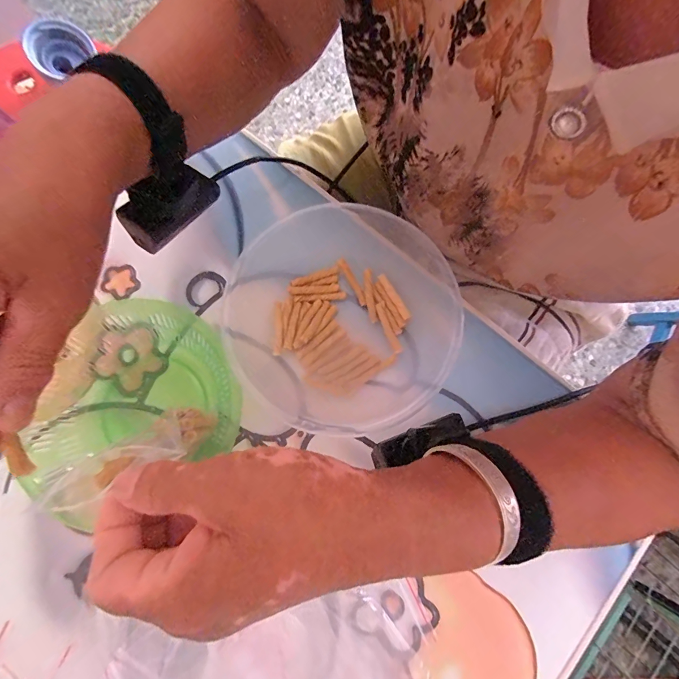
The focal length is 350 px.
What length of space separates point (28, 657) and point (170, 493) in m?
0.252

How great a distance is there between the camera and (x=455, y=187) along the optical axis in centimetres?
27.4

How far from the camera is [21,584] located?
0.268m

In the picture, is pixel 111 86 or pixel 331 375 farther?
pixel 331 375

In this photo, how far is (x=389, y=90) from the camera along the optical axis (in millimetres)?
261

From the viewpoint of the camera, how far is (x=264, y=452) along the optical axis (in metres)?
0.148

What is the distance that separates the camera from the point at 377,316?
0.301 metres

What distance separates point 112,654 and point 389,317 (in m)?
0.321

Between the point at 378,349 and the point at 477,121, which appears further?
the point at 378,349

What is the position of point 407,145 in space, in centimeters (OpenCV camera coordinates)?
(5.2, -14.9, 26.8)

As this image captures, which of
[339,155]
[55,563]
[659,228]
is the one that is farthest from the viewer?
[339,155]

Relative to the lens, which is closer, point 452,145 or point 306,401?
point 452,145

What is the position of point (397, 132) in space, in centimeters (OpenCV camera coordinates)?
(4.5, -16.0, 26.9)

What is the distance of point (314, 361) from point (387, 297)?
0.083 m

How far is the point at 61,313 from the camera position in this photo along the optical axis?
16.4 cm

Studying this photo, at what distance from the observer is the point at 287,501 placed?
0.133 meters

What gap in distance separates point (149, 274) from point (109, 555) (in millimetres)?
224

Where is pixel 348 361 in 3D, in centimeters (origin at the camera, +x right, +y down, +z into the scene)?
(0.8, 1.9, 29.4)

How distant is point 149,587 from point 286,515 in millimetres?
59

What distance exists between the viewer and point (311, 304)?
30.4cm

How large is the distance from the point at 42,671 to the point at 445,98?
0.481m

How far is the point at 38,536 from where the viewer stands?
0.273 m

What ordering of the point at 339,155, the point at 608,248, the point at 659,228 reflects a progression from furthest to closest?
the point at 339,155
the point at 608,248
the point at 659,228
